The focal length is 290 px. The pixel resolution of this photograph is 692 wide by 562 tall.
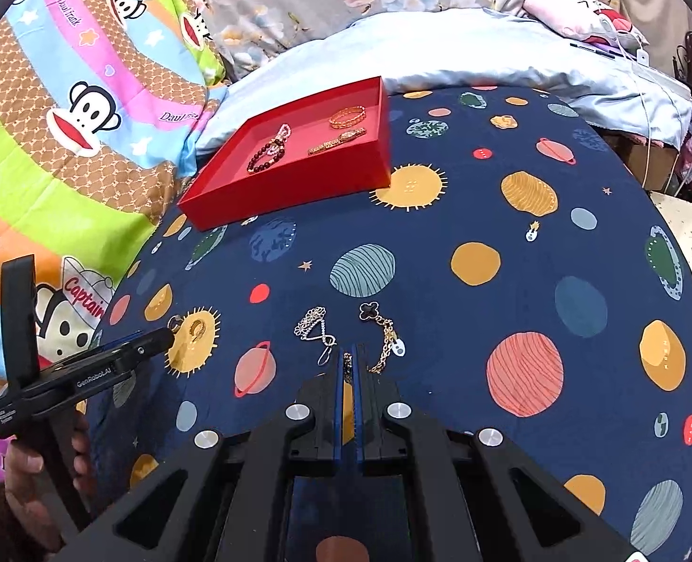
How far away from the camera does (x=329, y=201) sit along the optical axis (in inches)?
10.75

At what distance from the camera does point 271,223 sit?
282 mm

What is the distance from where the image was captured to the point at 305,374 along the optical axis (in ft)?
0.58

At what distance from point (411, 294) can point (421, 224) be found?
64 millimetres

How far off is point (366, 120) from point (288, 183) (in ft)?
0.62

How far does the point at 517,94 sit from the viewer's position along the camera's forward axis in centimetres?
31.9

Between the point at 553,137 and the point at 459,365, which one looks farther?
the point at 553,137

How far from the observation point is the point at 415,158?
0.27 metres

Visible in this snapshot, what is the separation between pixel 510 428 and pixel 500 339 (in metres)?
0.05

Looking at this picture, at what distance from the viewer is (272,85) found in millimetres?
601

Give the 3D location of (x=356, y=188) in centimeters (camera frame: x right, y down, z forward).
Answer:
(1.0, -8.5, 26.2)

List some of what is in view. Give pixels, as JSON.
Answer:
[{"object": "gold chain", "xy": [389, 337]}]

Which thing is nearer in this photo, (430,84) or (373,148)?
(373,148)

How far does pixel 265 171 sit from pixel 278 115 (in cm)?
24.7

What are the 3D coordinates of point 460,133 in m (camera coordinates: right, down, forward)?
(0.128, -0.165, 0.281)

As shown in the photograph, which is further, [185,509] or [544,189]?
[544,189]

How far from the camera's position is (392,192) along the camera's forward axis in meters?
0.25

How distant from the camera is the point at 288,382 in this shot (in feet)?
0.58
